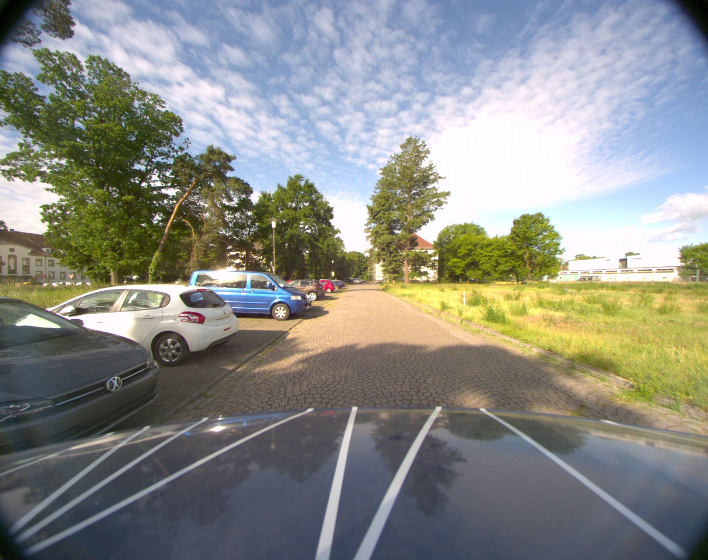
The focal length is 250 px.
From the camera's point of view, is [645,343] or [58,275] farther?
[58,275]

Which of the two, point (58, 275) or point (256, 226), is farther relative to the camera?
point (58, 275)

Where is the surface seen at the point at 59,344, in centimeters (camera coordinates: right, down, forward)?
(-356, 74, 299)

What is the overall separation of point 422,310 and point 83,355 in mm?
13176

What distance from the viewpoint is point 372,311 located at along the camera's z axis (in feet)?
42.0

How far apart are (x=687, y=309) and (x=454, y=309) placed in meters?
10.8

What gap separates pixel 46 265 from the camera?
7622 centimetres

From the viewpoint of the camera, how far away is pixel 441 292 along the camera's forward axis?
1077 inches

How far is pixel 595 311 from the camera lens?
10464 millimetres

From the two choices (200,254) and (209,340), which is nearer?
(209,340)

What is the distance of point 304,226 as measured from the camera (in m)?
61.8

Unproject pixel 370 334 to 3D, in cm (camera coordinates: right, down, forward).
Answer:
(45, 157, 760)

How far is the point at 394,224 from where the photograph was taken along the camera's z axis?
162 ft

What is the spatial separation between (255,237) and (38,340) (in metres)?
52.7

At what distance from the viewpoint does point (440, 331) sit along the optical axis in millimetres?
8124

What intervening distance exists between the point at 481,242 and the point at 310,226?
3888 centimetres

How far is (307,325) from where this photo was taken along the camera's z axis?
373 inches

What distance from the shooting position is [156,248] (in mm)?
33142

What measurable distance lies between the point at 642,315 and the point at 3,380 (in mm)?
16752

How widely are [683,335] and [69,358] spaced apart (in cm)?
1185

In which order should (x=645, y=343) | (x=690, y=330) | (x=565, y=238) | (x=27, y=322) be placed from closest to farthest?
1. (x=27, y=322)
2. (x=645, y=343)
3. (x=690, y=330)
4. (x=565, y=238)

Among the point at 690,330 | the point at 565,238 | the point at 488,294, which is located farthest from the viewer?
the point at 565,238

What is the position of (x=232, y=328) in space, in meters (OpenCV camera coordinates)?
(-2.79, 1.04, 5.65)
